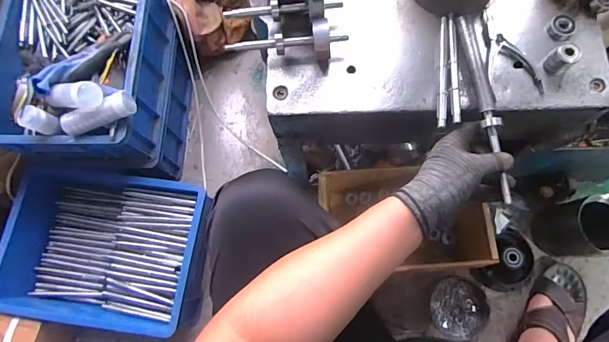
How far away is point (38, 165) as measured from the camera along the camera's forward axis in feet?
2.678

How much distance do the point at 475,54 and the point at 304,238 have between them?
0.325 m

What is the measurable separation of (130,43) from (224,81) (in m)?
0.313

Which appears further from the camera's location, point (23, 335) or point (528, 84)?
point (23, 335)

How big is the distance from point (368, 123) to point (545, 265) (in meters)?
0.515

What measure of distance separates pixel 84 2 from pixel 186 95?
289mm

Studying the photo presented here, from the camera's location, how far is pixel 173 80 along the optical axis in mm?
915

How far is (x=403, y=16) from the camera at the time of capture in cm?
54.0

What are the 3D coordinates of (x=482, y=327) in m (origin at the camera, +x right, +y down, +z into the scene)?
(0.384, 0.337, 0.814)

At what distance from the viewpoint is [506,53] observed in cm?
50.4

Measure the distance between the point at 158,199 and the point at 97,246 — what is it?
0.209 m

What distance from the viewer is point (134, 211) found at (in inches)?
33.11

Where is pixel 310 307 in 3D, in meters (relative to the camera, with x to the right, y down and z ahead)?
(0.007, 0.138, 0.388)

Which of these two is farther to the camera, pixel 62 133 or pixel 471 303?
pixel 471 303

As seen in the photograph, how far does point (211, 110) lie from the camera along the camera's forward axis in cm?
100.2

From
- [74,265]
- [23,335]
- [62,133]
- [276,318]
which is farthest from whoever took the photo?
[74,265]

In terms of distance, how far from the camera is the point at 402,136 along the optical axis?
89.7cm

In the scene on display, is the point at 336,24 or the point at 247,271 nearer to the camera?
the point at 247,271

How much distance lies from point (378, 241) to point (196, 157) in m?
0.678

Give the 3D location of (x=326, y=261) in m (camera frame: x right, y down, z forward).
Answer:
(0.023, 0.094, 0.397)

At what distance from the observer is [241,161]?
96.2cm

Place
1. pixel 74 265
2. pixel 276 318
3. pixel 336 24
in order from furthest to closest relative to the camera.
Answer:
pixel 74 265 → pixel 336 24 → pixel 276 318

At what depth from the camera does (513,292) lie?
2.795 feet
